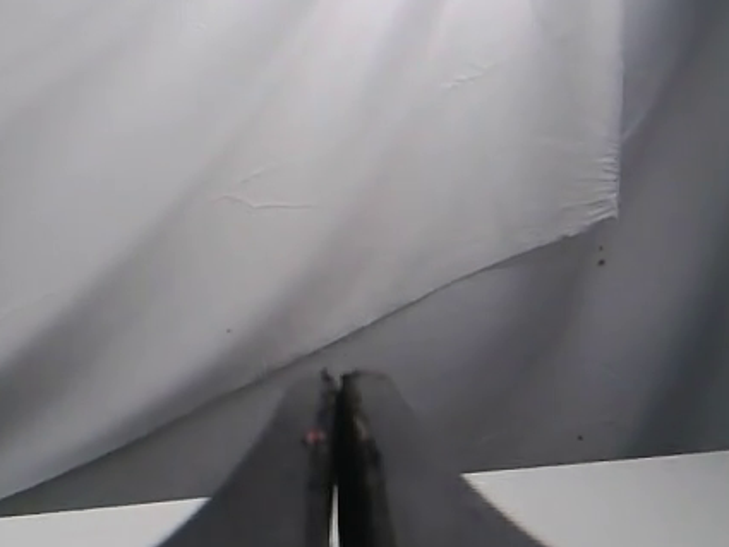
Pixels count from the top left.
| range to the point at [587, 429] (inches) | 49.2 |
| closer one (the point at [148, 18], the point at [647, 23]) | point at [148, 18] |
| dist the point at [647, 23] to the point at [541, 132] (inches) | 7.8 |
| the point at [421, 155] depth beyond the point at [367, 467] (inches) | 37.7 |
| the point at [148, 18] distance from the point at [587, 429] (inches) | 32.6 |
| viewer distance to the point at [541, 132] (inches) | 43.1 |
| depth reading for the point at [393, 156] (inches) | 40.8 |
